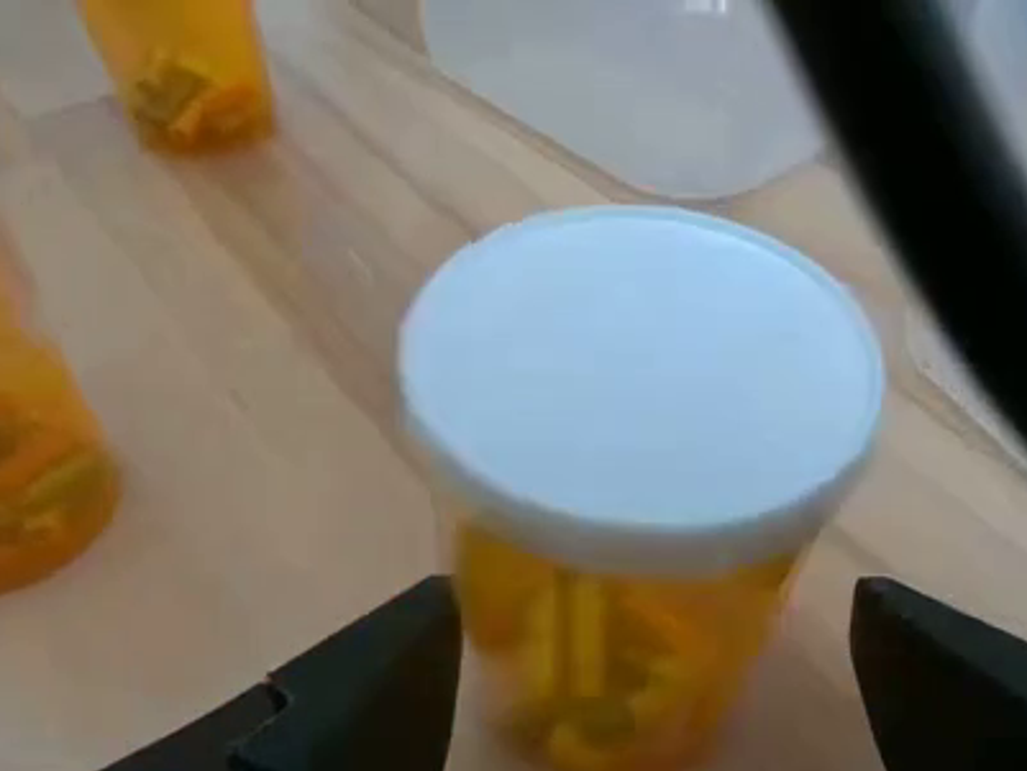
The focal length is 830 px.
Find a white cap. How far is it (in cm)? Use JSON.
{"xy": [641, 370], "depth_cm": 7.6}
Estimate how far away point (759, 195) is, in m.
0.216
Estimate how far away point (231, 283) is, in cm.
18.7
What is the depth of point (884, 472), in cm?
15.6
